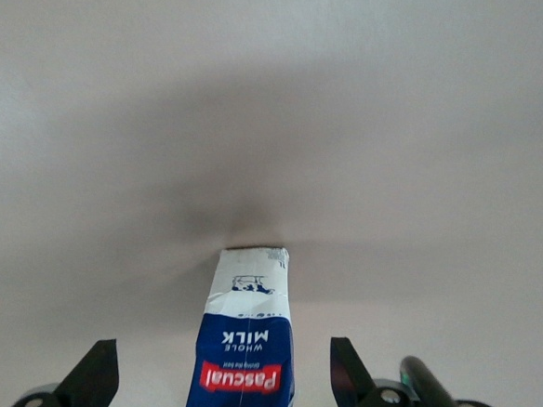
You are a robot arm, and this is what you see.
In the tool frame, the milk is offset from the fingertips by 1.0 cm right, 4.5 cm down and 6.7 cm forward.
